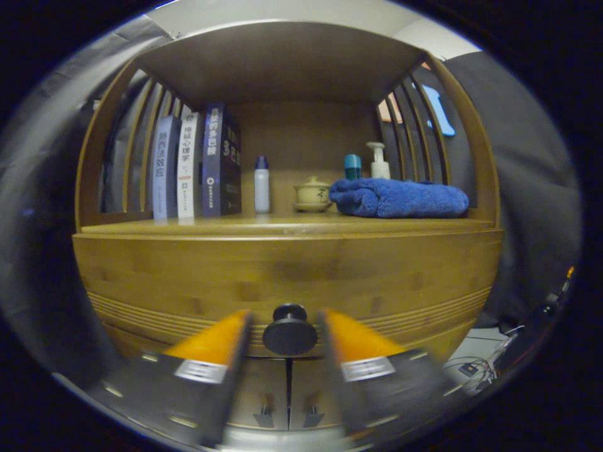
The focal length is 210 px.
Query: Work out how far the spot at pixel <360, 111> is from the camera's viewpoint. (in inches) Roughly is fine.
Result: Approximately 20in
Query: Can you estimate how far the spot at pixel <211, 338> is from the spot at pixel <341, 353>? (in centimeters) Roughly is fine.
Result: Approximately 7cm
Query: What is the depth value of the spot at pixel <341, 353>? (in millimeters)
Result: Approximately 79mm
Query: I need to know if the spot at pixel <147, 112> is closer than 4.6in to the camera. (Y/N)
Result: N
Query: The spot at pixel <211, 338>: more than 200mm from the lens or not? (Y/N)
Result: N
